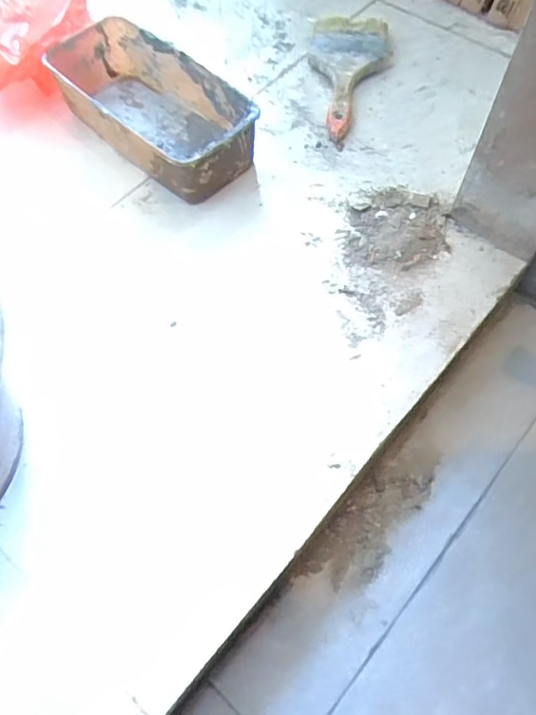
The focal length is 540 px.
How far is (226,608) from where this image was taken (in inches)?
16.42

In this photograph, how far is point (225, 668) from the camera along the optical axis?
43.9 centimetres

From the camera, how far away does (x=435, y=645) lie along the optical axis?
44.3cm

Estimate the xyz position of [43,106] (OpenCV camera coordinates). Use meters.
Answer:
(-0.285, -0.319, 0.693)

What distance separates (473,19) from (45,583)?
0.833 m

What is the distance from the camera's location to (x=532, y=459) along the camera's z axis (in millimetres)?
508

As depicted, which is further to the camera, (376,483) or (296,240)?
(296,240)

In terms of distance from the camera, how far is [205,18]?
0.746 metres

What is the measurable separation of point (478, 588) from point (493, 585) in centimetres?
1.4

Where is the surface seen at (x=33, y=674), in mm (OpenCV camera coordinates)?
(-170, 230, 393)

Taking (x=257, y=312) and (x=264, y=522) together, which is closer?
(x=264, y=522)

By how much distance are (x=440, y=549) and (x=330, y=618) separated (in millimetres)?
114

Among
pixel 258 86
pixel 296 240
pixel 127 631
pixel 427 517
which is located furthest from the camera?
pixel 258 86

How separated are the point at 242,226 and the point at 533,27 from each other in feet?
0.996

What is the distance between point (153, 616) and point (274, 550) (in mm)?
104

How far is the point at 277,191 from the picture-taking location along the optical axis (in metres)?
0.608

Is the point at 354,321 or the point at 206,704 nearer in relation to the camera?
the point at 206,704

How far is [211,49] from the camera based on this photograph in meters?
0.701

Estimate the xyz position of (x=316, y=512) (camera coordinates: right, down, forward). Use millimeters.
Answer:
(40, 126, 441)

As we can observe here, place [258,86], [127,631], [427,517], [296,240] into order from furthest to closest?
[258,86], [296,240], [427,517], [127,631]

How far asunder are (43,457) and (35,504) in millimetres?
38

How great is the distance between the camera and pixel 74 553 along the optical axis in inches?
17.06

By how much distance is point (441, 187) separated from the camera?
595mm
